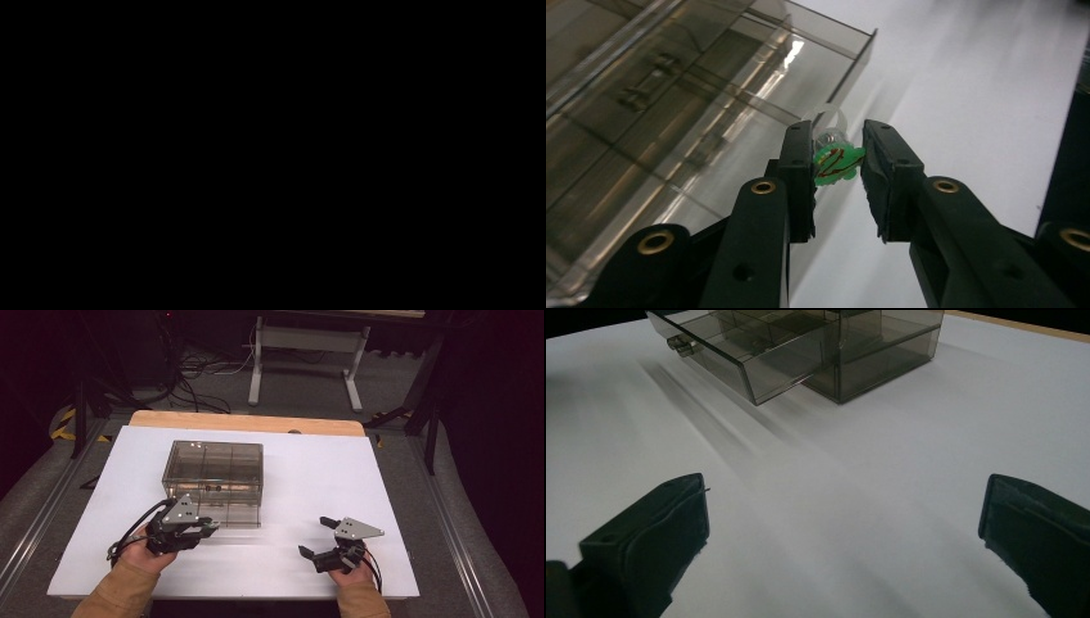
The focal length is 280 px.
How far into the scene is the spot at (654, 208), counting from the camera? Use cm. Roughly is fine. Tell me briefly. Depth: 19 cm.
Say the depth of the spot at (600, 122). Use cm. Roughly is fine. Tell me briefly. The spot at (600, 122) sits about 13 cm away.
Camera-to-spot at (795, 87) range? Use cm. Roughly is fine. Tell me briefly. Estimated at 24 cm.
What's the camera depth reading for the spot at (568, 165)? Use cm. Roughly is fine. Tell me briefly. Roughly 13 cm from the viewpoint.
